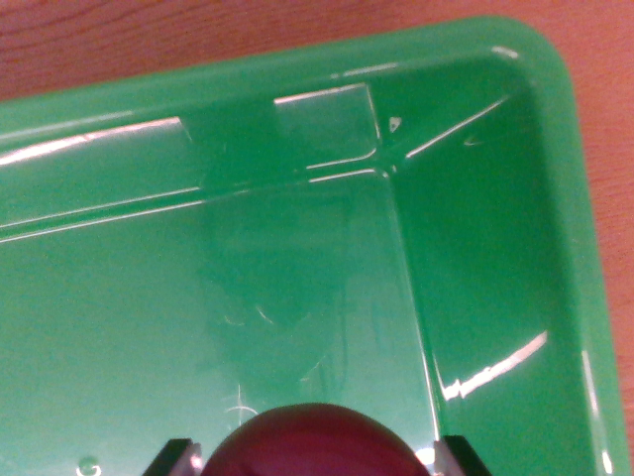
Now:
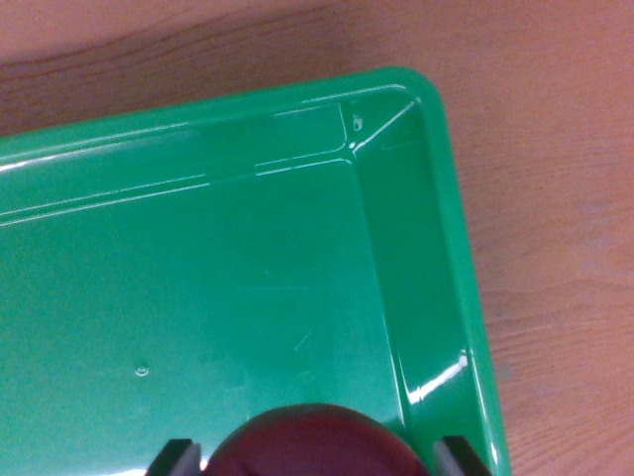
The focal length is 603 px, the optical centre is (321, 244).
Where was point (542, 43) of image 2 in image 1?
out of view
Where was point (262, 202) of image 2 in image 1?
[258, 230]
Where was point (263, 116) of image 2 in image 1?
[258, 102]
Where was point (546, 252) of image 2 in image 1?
out of view
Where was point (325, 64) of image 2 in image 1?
[349, 34]
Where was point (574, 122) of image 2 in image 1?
out of view
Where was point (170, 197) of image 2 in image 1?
[127, 223]
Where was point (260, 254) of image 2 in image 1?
[255, 303]
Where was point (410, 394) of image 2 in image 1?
out of view
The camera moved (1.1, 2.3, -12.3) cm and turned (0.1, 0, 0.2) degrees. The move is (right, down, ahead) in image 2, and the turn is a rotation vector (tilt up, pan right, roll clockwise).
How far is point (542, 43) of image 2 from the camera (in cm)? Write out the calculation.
Same point in image 1: out of view, so can't triangulate
Estimated depth ≈ 42.4 cm
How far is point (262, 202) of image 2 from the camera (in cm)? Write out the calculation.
Same point in image 1: (258, 230)
Lens distortion: small
Without the rotation = (258, 230) rotated by (-0.1, 0, -0.2) degrees = (258, 231)
Parallax in y = 231 - 202 = 29 px
Pixels from centre = 231 - 244 = -13 px
Depth = (focal length * move down - pixels from centre * move ahead) / parallax = (603 * 2.3 - (-13) * (-12.3)) / 29 = (1386.9 - 159.9) / 29 = 1227 / 29 = 42.3 cm
